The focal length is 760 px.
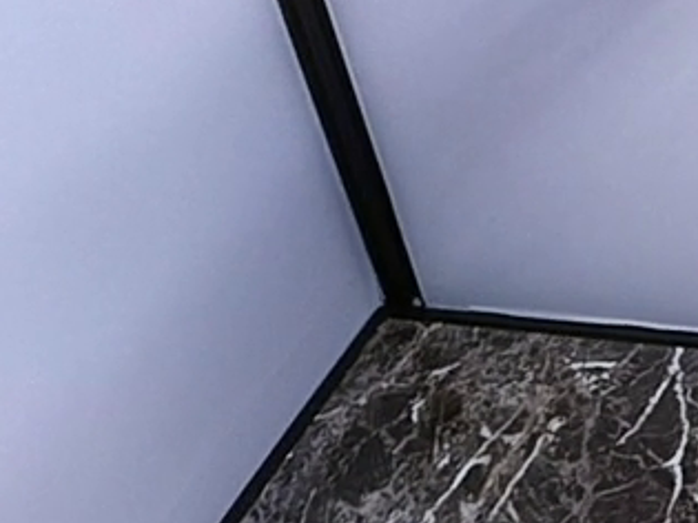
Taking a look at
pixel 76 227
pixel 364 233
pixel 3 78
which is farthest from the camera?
pixel 364 233

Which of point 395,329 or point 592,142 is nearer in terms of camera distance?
point 592,142

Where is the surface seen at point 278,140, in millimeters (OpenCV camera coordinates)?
(-64, -108, 677)

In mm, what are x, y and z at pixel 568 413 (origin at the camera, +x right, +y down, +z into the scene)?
(173, 119, 574)

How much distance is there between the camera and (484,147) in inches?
26.75

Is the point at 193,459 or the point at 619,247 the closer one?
the point at 193,459

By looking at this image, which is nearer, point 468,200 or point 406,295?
point 468,200

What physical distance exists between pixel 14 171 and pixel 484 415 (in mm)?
405

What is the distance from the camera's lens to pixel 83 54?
0.512 m

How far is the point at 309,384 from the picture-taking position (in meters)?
0.717

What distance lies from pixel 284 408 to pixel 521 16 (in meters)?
0.401

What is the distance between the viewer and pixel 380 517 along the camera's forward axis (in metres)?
0.550

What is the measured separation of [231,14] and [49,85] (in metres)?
0.191

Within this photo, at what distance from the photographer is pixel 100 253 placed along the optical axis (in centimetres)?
53.1

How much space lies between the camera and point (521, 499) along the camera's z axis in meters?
0.519

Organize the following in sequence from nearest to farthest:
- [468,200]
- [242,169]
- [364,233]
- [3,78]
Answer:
[3,78]
[242,169]
[468,200]
[364,233]

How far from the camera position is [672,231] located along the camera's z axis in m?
0.620

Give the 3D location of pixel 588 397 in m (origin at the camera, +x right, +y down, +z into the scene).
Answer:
(0.191, 0.108, 0.581)

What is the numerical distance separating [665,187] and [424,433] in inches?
11.46

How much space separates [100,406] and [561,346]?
0.386m

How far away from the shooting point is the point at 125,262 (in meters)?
0.548

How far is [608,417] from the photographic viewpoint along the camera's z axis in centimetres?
55.7

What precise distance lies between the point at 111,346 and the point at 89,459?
0.083 m
